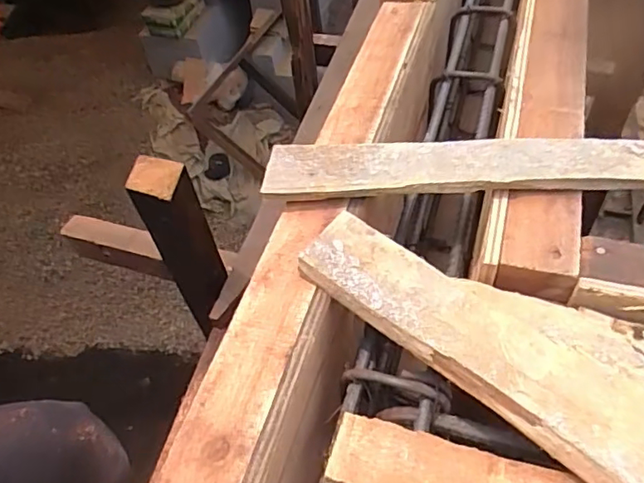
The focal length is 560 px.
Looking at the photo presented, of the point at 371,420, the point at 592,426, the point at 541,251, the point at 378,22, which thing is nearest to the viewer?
the point at 592,426

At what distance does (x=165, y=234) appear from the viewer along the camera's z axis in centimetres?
77.8

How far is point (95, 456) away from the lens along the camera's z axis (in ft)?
1.09

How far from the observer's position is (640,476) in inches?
12.88

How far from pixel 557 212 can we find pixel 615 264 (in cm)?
6.3

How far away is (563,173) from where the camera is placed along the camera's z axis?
0.46 meters

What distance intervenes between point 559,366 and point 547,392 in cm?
2.1

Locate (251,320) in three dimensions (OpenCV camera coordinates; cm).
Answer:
(-5.3, 5.9, 41.5)

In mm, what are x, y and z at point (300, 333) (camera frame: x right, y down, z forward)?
(-16, 67, 405)

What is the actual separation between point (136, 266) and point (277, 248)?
627 mm

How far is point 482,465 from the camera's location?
14.33 inches

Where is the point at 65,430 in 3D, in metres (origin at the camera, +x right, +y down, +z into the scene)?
(-0.151, 0.111, 0.331)

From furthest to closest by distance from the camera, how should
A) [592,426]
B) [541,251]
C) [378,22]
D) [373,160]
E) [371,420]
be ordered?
[378,22] > [373,160] > [541,251] > [371,420] > [592,426]

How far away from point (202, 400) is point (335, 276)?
127 mm

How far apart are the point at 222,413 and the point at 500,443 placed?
0.647ft

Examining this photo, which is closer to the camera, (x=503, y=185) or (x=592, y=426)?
(x=592, y=426)

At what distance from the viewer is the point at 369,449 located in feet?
1.23

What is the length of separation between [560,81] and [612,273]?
24.0 centimetres

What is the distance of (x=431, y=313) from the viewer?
395 mm

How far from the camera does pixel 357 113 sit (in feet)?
1.81

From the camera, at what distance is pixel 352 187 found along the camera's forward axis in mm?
466

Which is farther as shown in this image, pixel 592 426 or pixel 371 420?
pixel 371 420

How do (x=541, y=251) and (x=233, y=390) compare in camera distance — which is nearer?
(x=233, y=390)
